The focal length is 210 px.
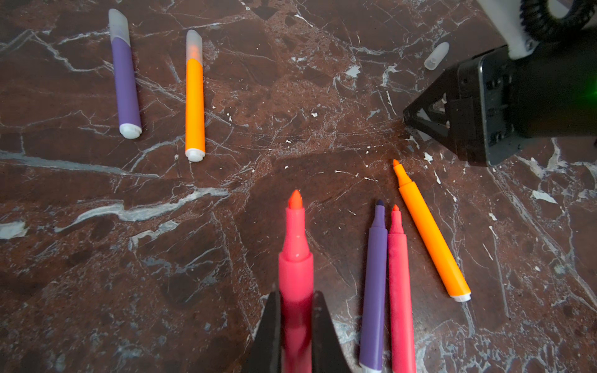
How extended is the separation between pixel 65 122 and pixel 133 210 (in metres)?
0.101

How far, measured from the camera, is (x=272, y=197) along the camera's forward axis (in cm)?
18.5

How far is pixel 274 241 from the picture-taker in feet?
0.570

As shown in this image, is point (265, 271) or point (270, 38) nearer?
point (265, 271)

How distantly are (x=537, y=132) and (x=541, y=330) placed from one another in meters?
0.167

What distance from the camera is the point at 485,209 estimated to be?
0.210 meters

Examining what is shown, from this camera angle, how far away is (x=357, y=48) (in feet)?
0.847

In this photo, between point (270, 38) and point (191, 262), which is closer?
point (191, 262)

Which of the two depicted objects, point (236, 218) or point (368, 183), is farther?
point (368, 183)

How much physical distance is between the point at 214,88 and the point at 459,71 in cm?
20.5

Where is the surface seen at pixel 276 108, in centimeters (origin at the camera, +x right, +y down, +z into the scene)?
(-2.1, -7.4, 21.5)

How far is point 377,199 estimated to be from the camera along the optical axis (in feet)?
0.650

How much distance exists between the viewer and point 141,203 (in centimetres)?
17.0

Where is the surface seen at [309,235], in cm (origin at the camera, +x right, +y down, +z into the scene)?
(1.0, 4.0, 17.9)

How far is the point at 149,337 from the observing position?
14.4 centimetres

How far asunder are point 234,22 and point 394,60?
0.198 meters

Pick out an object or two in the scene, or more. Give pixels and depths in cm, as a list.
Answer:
- slim pink-red plastic pen (295, 258): 8.4 cm

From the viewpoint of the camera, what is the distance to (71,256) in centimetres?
15.2
